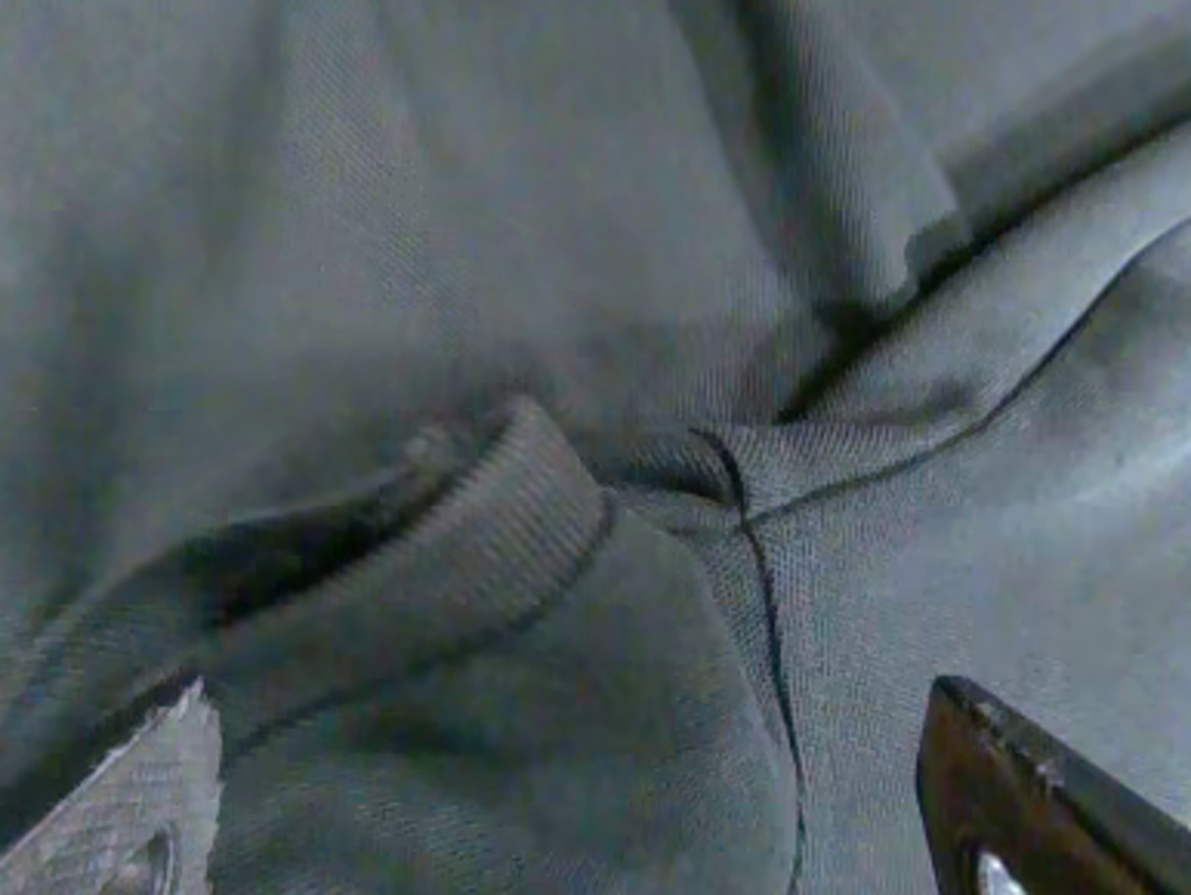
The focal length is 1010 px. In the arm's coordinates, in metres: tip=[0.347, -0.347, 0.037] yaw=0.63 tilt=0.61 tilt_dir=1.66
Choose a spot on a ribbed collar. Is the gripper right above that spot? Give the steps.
Ribbed collar: pixel (498, 541)
Spot straight below the gripper: (469, 642)
Error right in the image ≈ 0.003 m
Error up in the image ≈ 0.014 m
Image right, in the arm's axes = (cos(yaw), sin(yaw)) = (cos(0.63), sin(0.63)) = (0.808, 0.589)
Image up, in the arm's axes = (-sin(yaw), cos(yaw)) = (-0.589, 0.808)
Move = error right * image right + error up * image up = 0.003 * (0.808, 0.589) + 0.014 * (-0.589, 0.808) = (-0.006, 0.013) m
Target = tip + move = (0.347, -0.347) + (-0.006, 0.013) = (0.341, -0.334) m
Distance to move = sqrt((-0.006)^2 + 0.013^2) = 0.014 m
Lined up (within 0.02 m)? 0.014 < 0.02, so yes
